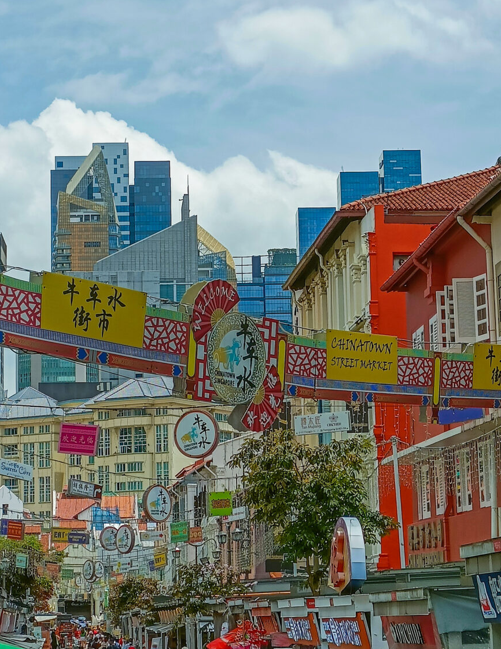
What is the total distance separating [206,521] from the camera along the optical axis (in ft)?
255

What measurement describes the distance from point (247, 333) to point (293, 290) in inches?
1613

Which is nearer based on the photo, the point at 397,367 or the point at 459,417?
the point at 397,367

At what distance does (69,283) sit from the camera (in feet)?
54.5

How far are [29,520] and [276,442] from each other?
76.2 feet

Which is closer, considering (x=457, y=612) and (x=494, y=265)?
(x=457, y=612)

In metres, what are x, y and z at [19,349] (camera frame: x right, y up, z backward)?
(-2.85, -0.31, -16.53)

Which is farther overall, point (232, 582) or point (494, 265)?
point (232, 582)

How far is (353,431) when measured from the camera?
42129 mm

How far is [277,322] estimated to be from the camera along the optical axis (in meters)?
19.4

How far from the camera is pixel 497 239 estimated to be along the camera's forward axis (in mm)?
31566

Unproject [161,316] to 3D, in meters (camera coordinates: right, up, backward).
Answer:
(-1.16, 0.10, -17.47)

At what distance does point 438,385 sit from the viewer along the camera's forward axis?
21.5 metres

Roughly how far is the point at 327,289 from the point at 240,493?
877 cm

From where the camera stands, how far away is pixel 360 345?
67.0 ft

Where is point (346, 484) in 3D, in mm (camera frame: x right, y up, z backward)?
(2409, -3996, -33691)

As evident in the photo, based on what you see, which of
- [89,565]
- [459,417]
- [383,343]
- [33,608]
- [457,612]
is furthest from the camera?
[89,565]

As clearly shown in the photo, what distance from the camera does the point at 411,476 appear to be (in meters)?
40.2

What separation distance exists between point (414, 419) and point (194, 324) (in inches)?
863

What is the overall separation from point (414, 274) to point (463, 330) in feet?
19.2

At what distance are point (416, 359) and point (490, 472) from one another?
11808 mm

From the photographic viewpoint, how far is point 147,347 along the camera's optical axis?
57.0 feet

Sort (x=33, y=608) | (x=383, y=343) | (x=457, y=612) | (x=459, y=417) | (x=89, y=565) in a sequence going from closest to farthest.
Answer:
(x=457, y=612) < (x=383, y=343) < (x=459, y=417) < (x=33, y=608) < (x=89, y=565)
